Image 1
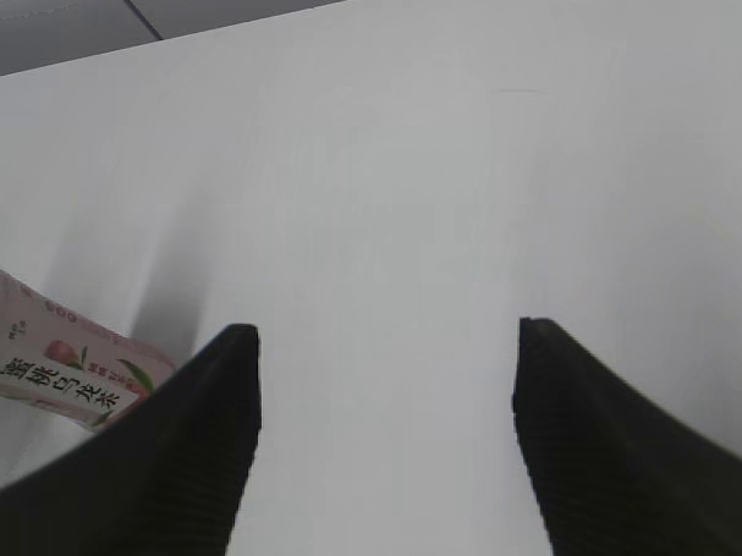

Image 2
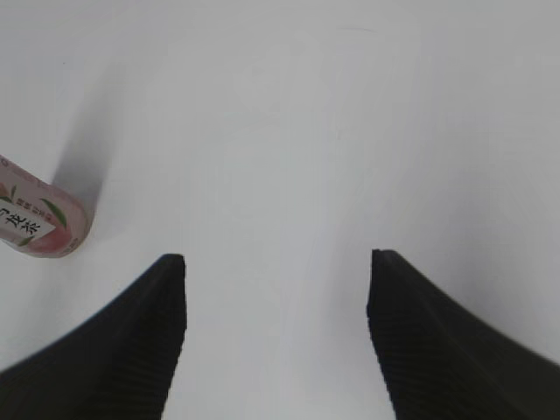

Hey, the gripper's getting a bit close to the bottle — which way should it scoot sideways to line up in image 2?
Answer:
left
